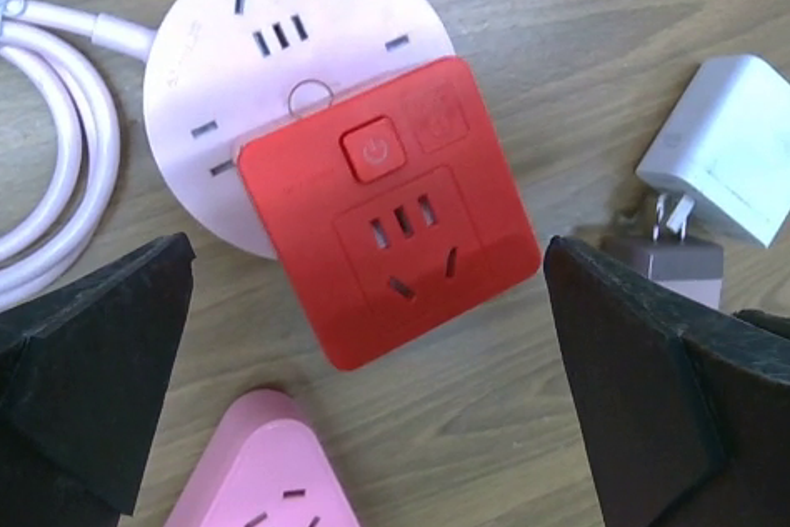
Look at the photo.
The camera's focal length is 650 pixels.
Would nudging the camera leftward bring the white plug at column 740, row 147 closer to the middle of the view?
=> No
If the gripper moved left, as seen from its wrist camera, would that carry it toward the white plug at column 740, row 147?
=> No
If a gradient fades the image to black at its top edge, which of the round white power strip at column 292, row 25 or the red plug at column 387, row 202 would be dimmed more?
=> The round white power strip
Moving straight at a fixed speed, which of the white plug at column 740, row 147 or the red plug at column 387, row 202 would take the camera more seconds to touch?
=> The white plug
